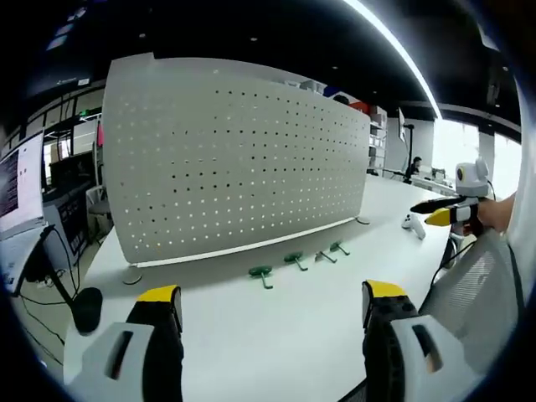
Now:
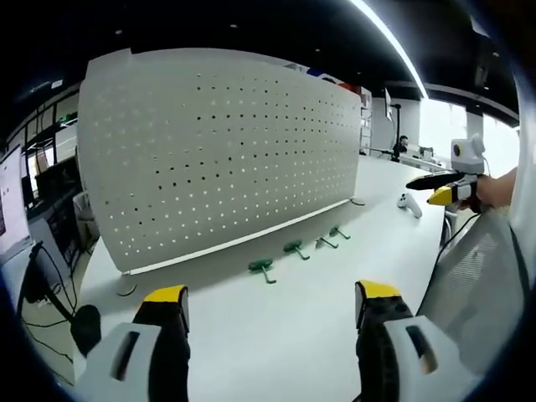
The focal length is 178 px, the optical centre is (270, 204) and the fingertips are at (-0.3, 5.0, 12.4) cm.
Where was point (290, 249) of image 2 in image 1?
[290, 259]
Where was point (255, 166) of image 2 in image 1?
[263, 179]
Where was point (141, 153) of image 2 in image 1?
[160, 158]
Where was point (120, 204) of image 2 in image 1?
[136, 201]
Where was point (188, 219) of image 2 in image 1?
[197, 223]
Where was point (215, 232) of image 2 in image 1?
[222, 237]
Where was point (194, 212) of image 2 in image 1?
[204, 216]
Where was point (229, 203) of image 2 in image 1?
[237, 212]
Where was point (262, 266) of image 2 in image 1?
[261, 272]
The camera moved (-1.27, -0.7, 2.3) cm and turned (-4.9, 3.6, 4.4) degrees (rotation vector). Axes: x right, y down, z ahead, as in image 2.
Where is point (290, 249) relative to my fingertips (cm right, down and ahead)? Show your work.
Same point in image 1: (290, 259)
Lens distortion: small
With the camera's turn undone = (290, 259) rotated by (4.9, -3.6, -4.4) degrees = (282, 241)
Disparity in x = 282 - 290 = -8 px, too small to triangulate
Depth ≈ 34.8 cm
Right of the camera = (x - centre x) * depth / focal length = (290 - 270) * 34.8 / 178 = 3.9 cm
Down from the camera = (y - centre y) * depth / focal length = (249 - 204) * 34.8 / 178 = 8.8 cm
From the fingertips = (right, down, depth) - fingertips = (3.9, 8.8, 34.8) - (-0.3, 5.0, 12.4) = (4.2, 3.8, 22.4) cm
Between the fingers? no
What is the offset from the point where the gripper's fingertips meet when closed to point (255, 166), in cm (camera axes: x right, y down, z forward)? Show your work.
Same point in image 1: (263, 179)
Lens distortion: small
With the camera's turn undone = (263, 179) rotated by (4.9, -3.6, -4.4) degrees = (249, 164)
Disparity in x = 249 - 255 = -6 px, too small to triangulate
Depth ≈ 33.7 cm
Right of the camera ≈ -3.0 cm
Down from the camera ≈ -7.5 cm
From the fingertips = (right, down, depth) - fingertips = (-3.0, -7.5, 33.7) - (-0.3, 5.0, 12.4) = (-2.7, -12.5, 21.3) cm
Between the fingers? no
